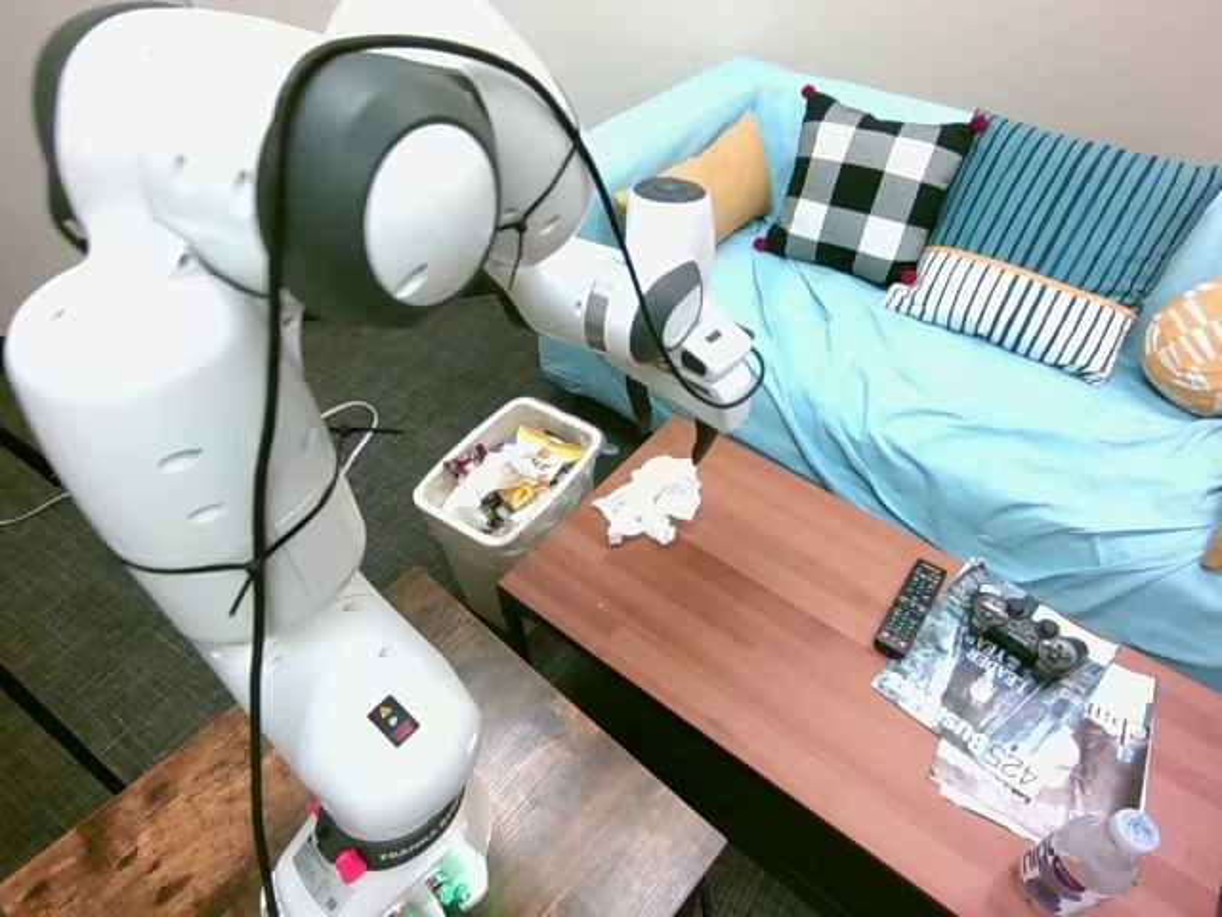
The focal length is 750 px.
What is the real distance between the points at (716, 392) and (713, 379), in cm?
2.1
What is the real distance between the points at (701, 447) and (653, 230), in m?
0.300
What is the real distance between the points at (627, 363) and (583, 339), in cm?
20.0
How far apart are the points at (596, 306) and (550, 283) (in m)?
0.052
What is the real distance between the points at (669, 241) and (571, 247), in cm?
9.2
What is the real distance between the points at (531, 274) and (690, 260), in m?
0.147
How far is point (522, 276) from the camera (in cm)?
66.7
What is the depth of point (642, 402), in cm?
93.0
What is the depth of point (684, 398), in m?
0.843
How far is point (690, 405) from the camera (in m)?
0.843
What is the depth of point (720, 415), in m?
0.809
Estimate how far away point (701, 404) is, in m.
0.825
